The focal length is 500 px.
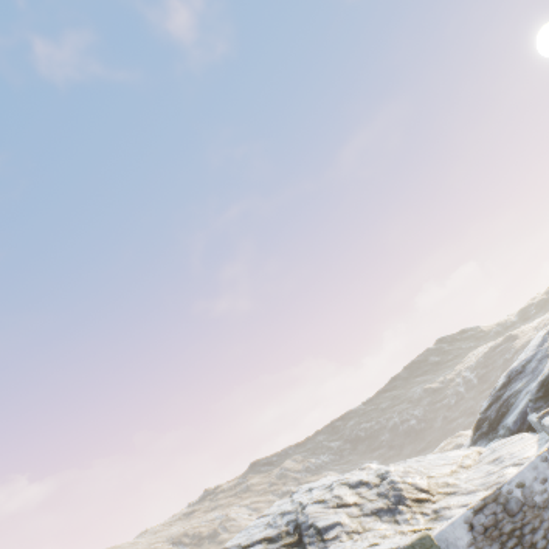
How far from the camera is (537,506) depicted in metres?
10.7

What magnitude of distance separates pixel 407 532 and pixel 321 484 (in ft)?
34.6

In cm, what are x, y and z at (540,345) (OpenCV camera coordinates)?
(1723, 460, 2945)

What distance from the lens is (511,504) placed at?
35.2ft

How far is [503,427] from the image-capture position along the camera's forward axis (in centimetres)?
2664

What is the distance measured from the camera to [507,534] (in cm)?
1030

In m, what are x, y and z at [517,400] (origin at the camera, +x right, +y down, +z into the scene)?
(14.93, 7.80, 27.68)

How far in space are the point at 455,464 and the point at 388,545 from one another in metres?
12.7

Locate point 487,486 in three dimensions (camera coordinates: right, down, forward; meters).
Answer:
(7.93, 7.90, 16.46)

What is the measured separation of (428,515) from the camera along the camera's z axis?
16202 millimetres

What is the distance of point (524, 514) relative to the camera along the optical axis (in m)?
10.6

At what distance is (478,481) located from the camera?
17.6m

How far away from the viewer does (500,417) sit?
29361mm

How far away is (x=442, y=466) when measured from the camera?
945 inches
